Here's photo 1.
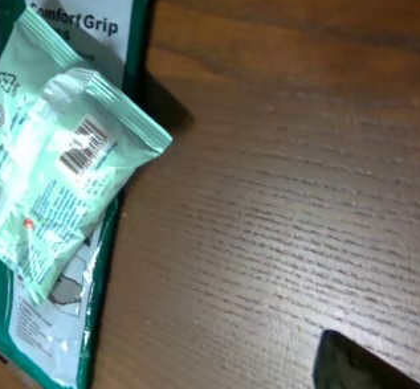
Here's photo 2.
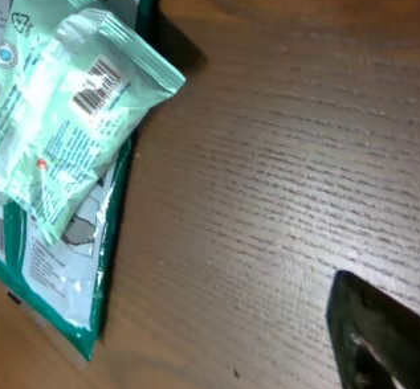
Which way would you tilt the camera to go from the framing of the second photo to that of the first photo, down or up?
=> Up
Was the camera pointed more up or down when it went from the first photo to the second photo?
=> Down
